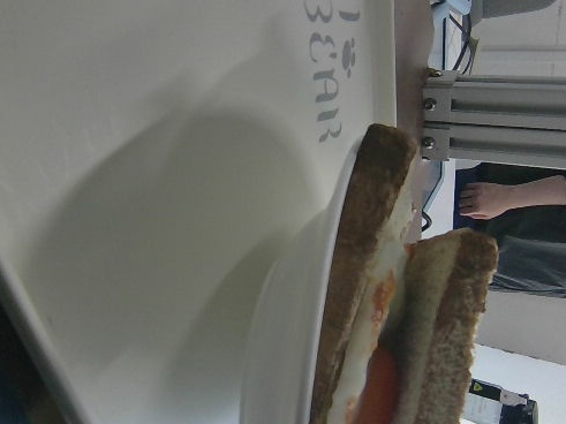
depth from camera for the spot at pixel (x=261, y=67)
0.218 meters
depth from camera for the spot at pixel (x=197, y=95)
0.183 meters
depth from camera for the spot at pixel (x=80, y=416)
0.139 meters
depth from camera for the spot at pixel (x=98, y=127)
0.145 meters
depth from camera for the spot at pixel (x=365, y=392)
0.180 meters
